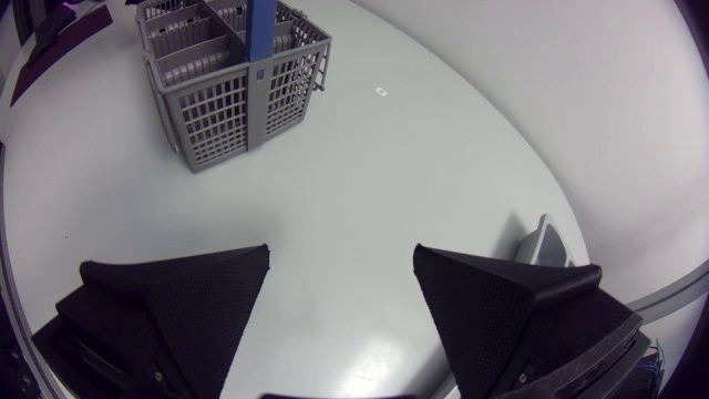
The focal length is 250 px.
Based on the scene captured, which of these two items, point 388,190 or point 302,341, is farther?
point 388,190

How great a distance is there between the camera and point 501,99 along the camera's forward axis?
480 millimetres

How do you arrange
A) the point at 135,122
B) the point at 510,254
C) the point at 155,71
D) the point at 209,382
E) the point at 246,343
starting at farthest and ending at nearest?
the point at 510,254 > the point at 135,122 > the point at 246,343 > the point at 155,71 > the point at 209,382

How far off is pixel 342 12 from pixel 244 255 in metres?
0.58

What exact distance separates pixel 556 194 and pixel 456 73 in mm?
367

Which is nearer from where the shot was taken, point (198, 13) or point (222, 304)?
point (222, 304)

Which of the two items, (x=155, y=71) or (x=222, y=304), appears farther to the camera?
(x=155, y=71)

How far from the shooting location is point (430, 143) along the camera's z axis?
34.6 cm

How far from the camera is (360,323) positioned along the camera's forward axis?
209mm

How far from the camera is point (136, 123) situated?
0.23 meters

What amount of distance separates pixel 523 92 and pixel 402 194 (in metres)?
0.42

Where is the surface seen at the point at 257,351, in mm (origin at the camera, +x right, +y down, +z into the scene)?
(-74, 140, 171)

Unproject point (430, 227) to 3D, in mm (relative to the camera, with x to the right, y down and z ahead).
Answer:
(100, 48, 280)

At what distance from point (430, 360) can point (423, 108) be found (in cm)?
35.8

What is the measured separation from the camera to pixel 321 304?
0.683 feet

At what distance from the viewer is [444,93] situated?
0.43 m

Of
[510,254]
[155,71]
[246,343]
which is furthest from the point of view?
[510,254]

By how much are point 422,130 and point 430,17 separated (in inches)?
13.34

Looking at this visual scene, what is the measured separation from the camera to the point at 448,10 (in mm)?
425

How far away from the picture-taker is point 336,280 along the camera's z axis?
222mm

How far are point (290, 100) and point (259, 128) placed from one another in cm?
4.1

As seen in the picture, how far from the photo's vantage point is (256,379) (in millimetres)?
158

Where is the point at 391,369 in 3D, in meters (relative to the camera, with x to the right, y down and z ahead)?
(0.045, 0.176, 0.193)
